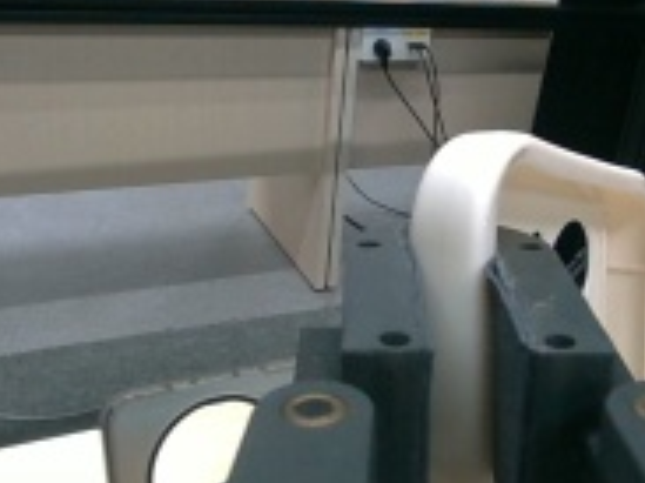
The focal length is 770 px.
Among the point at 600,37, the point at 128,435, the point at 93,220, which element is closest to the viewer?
the point at 128,435

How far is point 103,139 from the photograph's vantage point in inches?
64.34

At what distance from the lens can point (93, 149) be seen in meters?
1.639

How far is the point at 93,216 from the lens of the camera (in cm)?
233.8

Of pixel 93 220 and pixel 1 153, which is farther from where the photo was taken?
pixel 93 220

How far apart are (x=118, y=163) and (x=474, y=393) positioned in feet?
5.424

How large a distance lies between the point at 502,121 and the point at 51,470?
1.632 m

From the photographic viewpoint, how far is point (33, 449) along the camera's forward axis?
475mm

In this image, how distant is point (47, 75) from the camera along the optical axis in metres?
1.534

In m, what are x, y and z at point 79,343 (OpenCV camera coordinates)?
(-0.535, 0.227, 1.741)

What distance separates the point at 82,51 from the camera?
1531 millimetres

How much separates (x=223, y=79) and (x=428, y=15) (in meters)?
0.542

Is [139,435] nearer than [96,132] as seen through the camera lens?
Yes

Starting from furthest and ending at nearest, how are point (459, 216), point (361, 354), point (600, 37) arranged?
point (600, 37) > point (459, 216) > point (361, 354)

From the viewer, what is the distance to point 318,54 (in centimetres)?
168.8

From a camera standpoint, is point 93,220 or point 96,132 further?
point 93,220

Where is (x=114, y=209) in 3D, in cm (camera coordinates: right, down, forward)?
(-63.2, -9.8, 239.9)

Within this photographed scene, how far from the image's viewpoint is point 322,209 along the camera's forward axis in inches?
74.39

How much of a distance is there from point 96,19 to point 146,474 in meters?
0.938

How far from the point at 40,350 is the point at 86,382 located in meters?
0.165

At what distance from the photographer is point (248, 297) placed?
1958mm

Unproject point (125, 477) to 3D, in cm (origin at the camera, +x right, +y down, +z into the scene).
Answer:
(-6.2, 7.5, 24.9)

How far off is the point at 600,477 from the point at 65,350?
69.03 inches
